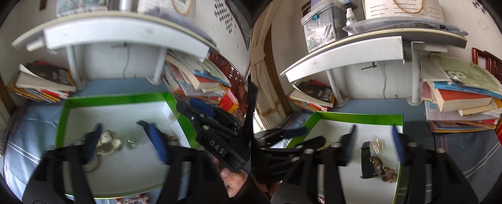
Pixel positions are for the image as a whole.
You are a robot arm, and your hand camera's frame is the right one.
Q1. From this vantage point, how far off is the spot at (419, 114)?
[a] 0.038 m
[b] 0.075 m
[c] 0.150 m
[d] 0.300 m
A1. d

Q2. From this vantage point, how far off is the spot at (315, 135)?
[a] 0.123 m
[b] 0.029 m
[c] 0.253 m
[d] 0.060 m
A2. c

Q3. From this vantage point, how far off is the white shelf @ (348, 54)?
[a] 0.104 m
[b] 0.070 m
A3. a

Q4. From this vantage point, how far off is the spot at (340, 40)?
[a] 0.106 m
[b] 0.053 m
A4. a

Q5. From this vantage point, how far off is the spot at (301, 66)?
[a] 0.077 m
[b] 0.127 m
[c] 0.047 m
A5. b

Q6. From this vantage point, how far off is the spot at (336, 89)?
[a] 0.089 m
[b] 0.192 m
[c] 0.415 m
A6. c

